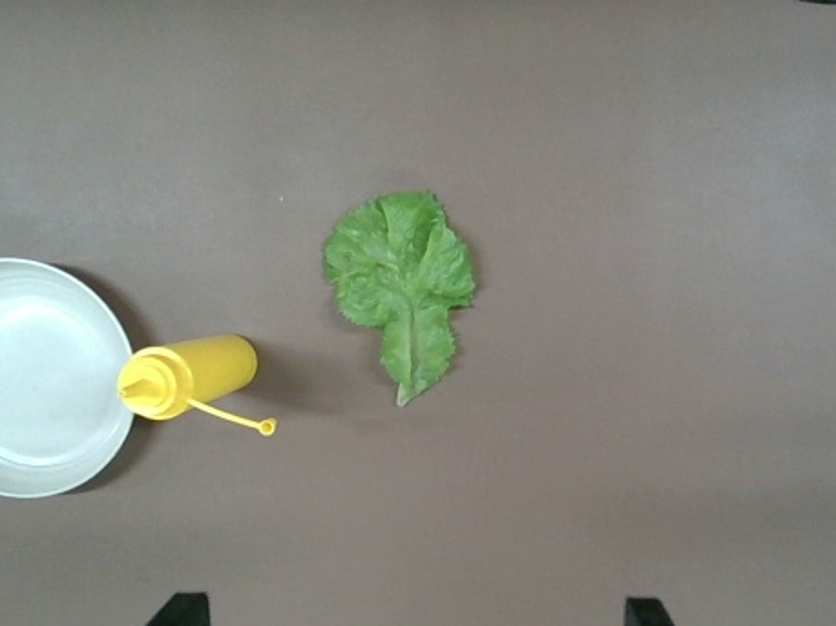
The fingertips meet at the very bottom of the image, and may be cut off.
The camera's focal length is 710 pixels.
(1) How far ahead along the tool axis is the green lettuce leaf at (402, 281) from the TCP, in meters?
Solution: Approx. 0.417 meters.
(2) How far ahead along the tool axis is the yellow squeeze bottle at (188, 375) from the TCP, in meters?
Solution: Approx. 0.301 meters.
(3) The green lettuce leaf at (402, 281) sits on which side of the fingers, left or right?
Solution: Easy: left.
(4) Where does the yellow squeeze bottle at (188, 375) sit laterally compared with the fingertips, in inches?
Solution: 6.7 inches left, approximately.
